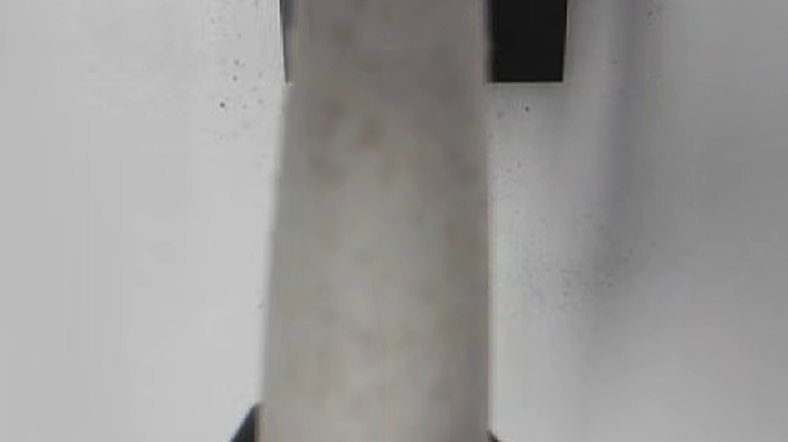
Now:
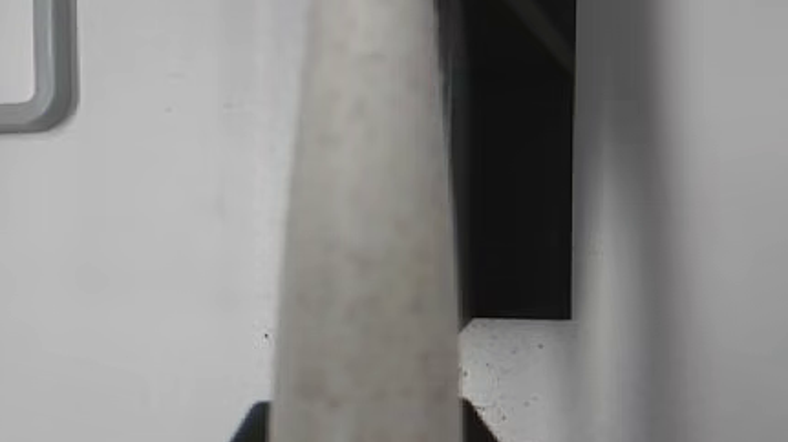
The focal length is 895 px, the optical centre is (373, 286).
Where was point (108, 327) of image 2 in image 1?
[44, 97]
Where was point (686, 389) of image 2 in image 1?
[677, 152]
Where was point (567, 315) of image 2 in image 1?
[558, 76]
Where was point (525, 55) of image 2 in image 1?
out of view
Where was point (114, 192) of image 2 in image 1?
out of view
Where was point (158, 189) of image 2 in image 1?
out of view
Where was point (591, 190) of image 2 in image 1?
out of view
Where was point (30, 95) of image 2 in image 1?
out of view
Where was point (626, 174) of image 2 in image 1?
out of view
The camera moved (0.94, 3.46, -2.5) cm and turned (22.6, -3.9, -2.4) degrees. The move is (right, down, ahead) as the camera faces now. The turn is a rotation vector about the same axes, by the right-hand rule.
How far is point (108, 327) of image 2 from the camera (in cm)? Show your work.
Same point in image 1: (44, 97)
Lens distortion: small
Corrected for the turn = (44, 97) rotated by (-22.6, 3.9, 2.4) degrees = (115, 443)
Shift in y = 443 - 327 = 116 px
Pixels from centre = 443 - 286 = 157 px
Depth = (focal length * move down - pixels from centre * move ahead) / shift = (895 * 3.46 - 157 * (-2.5)) / 116 = (3096.7 - (-392.5)) / 116 = 3489.2 / 116 = 30.1 cm
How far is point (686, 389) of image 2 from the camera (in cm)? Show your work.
Same point in image 1: (677, 152)
Lens distortion: small
Corrected for the turn = (677, 152) rotated by (-22.6, 3.9, 2.4) degrees = (753, 527)
Shift in y = 527 - 389 = 138 px
Pixels from centre = 527 - 286 = 241 px
Depth = (focal length * move down - pixels from centre * move ahead) / shift = (895 * 3.46 - 241 * (-2.5)) / 138 = (3096.7 - (-602.5)) / 138 = 3699.2 / 138 = 26.8 cm
